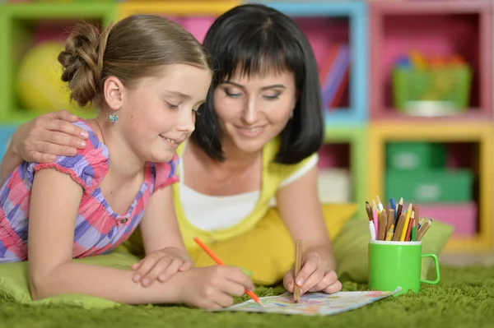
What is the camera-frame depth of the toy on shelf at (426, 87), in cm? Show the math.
Edges: (391, 81), (471, 81)
Physical size parallel to the image plane: about 21.6 cm
Size in pixels = 471 - 391 = 80 px
Focal length: about 1400 px
Distance from the camera = focal length * physical size / size in pixels = 1400 * 21.6 / 80 = 378.0 cm
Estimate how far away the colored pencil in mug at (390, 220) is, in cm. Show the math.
Edges: (389, 208), (388, 231)
Physical size parallel to the image plane: about 4.0 cm
Size in pixels = sqrt((389 - 388)^2 + (231 - 208)^2) = 23 px
Distance from the camera = focal length * physical size / size in pixels = 1400 * 4.0 / 23 = 243.5 cm
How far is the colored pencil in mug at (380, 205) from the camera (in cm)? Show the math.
Edges: (376, 195), (381, 211)
Physical size parallel to the image plane: about 3.0 cm
Size in pixels = sqrt((381 - 376)^2 + (211 - 195)^2) = 17 px
Distance from the camera = focal length * physical size / size in pixels = 1400 * 3.0 / 17 = 247.1 cm
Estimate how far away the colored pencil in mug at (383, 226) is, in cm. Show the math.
Edges: (383, 209), (381, 240)
Physical size parallel to the image plane: about 5.4 cm
Size in pixels = sqrt((383 - 381)^2 + (240 - 209)^2) = 31 px
Distance from the camera = focal length * physical size / size in pixels = 1400 * 5.4 / 31 = 243.9 cm
